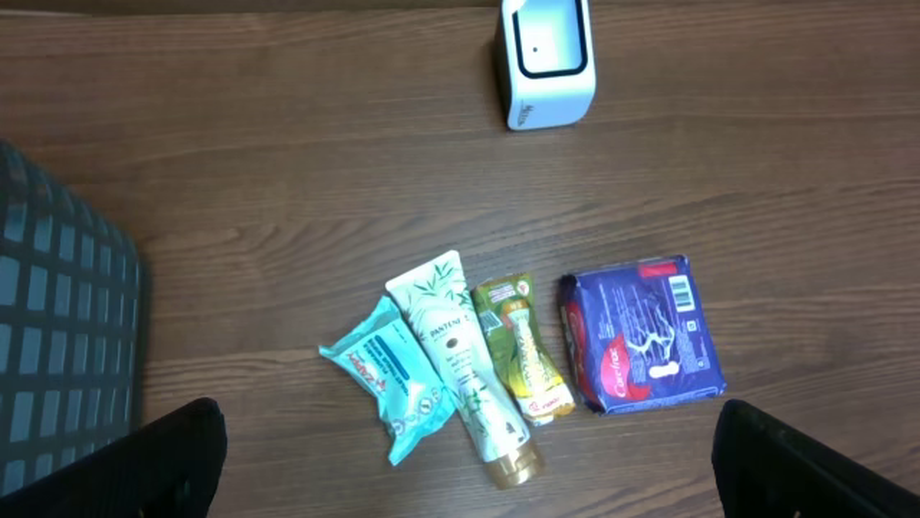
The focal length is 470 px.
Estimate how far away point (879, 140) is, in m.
0.56
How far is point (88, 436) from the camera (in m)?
0.32
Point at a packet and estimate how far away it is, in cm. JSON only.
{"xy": [378, 353], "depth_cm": 41.7}
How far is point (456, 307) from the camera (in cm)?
42.9
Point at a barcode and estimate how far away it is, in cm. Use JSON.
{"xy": [682, 294], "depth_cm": 42.9}
